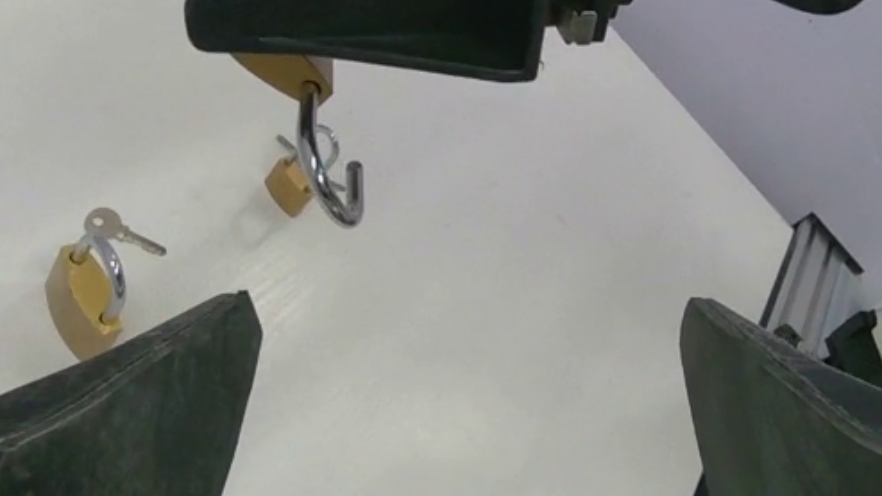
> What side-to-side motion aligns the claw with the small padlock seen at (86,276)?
0.187 m left.
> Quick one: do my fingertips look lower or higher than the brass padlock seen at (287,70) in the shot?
Lower.
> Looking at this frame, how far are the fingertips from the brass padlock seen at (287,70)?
0.086 m.
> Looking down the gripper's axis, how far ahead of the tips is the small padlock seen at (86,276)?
0.123 m.
